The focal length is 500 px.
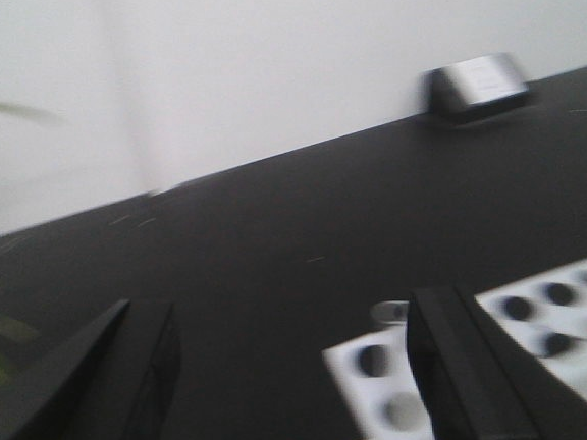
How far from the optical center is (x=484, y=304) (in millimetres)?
310

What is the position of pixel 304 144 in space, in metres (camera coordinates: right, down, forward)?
(0.017, -0.121, 0.796)

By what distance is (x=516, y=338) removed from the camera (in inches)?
11.06

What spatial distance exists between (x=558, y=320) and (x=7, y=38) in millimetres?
621

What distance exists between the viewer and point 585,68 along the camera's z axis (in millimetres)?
947

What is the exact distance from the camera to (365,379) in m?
0.271

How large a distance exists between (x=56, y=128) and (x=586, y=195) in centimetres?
64.6

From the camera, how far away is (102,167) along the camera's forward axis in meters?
0.688

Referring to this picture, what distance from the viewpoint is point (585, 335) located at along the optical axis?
27.7cm

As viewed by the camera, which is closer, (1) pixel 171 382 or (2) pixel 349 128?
(1) pixel 171 382

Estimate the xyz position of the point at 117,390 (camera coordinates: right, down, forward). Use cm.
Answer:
(-3.0, 2.9, 8.7)

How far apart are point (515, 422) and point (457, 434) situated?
11mm

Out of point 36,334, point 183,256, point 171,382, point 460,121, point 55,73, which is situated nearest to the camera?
point 171,382

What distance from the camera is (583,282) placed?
313 millimetres

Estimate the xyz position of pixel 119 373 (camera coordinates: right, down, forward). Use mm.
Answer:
(-31, 28, 92)

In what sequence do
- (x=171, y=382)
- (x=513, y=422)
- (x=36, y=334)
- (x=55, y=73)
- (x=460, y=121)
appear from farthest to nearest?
(x=460, y=121) → (x=55, y=73) → (x=36, y=334) → (x=171, y=382) → (x=513, y=422)

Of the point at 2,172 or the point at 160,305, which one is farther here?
the point at 2,172

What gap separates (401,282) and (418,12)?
0.483 meters

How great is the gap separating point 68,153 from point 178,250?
222mm

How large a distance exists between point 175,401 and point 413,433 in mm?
214

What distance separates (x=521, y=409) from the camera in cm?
7.7

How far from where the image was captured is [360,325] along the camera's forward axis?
440mm
